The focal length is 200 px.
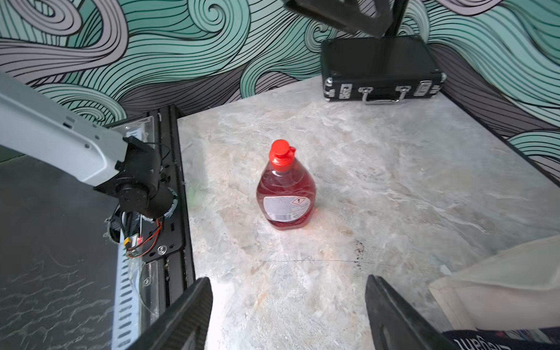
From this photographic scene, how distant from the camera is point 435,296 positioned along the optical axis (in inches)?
12.17

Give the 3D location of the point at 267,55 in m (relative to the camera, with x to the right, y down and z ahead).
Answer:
(-0.037, -0.332, 0.599)

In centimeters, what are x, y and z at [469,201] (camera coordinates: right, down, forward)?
(37.4, 4.9, 38.7)

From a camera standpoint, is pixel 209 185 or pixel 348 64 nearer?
pixel 209 185

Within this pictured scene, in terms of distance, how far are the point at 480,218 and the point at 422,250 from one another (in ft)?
0.444

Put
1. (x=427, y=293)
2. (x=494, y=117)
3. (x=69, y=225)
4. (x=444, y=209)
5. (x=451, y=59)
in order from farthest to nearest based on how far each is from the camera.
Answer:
(x=451, y=59), (x=494, y=117), (x=69, y=225), (x=444, y=209), (x=427, y=293)

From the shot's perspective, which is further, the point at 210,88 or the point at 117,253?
the point at 210,88

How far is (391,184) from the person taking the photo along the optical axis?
0.421m

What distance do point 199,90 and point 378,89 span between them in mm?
506

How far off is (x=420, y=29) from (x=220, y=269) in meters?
0.802

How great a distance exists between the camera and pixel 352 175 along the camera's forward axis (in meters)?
0.443

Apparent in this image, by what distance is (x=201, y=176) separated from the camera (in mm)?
471

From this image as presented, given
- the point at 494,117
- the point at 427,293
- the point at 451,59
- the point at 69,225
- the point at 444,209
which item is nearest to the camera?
the point at 427,293

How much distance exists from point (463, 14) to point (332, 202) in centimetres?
55.0

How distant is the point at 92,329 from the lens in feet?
1.075

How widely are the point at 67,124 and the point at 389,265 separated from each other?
19.64 inches

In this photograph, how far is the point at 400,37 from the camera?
601 millimetres

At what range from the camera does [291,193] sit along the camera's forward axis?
26.4 centimetres

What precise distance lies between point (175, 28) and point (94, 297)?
1.758 ft

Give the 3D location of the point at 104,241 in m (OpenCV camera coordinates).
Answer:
(-0.344, 0.121, 0.403)

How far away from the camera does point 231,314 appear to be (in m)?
0.326

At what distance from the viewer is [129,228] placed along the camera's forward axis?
1.289 ft
